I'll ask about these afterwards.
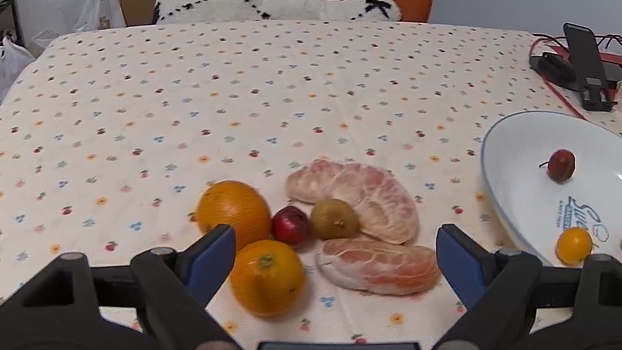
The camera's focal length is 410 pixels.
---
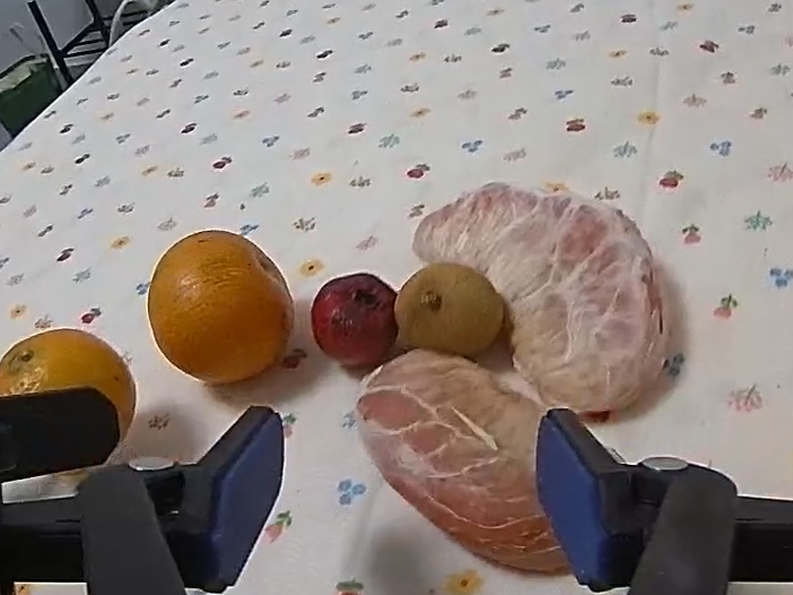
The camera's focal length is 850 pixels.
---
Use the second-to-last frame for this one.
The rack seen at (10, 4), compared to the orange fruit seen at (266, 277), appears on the left side in the image.
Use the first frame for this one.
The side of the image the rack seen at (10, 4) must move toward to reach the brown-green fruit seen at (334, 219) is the right.
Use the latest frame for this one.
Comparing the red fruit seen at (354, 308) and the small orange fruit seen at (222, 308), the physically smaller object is the red fruit.
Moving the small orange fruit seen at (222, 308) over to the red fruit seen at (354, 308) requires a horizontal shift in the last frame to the right.
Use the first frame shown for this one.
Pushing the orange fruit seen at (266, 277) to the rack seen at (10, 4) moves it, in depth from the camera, farther
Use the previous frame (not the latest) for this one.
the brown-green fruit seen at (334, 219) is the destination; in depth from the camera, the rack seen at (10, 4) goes closer
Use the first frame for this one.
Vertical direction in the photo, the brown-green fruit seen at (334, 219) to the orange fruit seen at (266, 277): down.
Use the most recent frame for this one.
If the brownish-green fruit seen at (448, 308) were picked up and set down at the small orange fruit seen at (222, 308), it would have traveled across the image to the left.
